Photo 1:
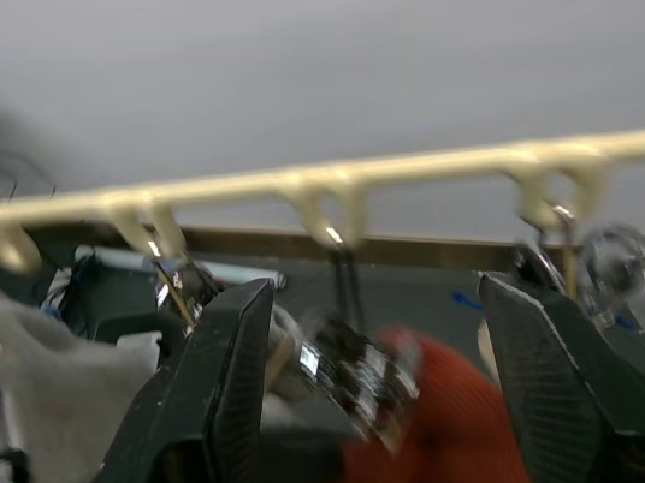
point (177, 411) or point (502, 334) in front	Point (177, 411)
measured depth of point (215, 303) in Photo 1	9 centimeters
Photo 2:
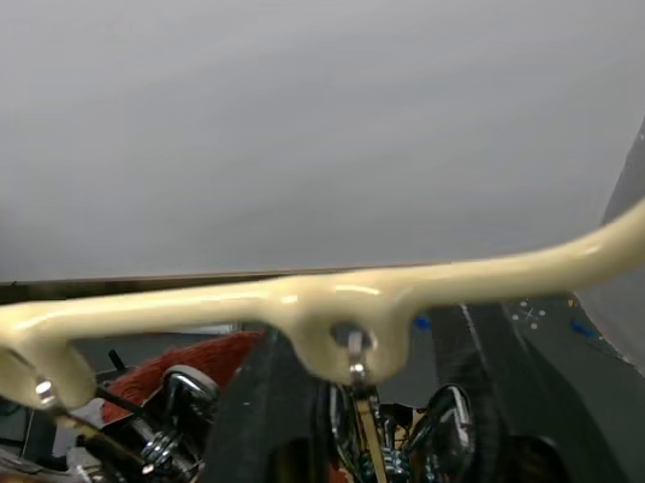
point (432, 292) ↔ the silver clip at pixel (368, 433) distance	3 centimeters
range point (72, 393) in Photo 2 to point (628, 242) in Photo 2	9 centimeters
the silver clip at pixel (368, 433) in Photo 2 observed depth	8 centimeters
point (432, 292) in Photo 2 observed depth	7 centimeters
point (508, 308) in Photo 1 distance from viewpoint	9 centimeters
